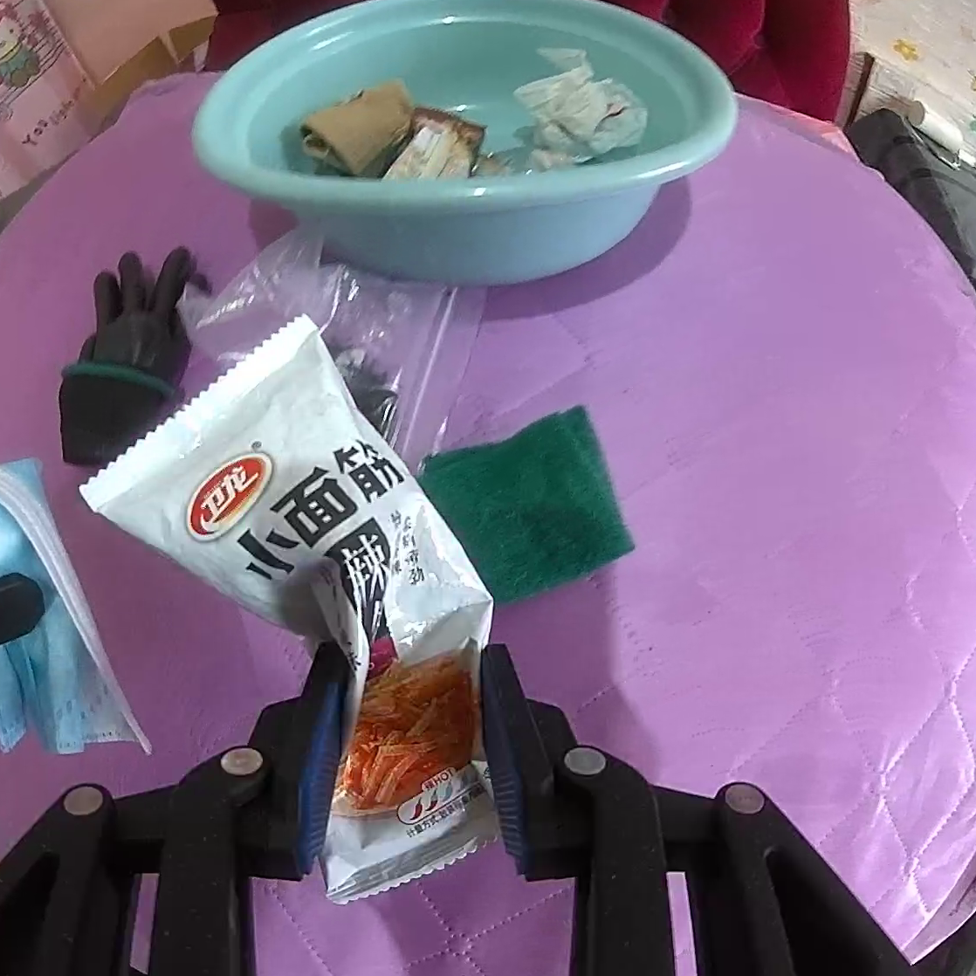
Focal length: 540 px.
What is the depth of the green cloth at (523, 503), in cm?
21.2
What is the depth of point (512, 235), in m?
0.188
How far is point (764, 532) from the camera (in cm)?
18.8
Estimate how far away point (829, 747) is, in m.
0.155
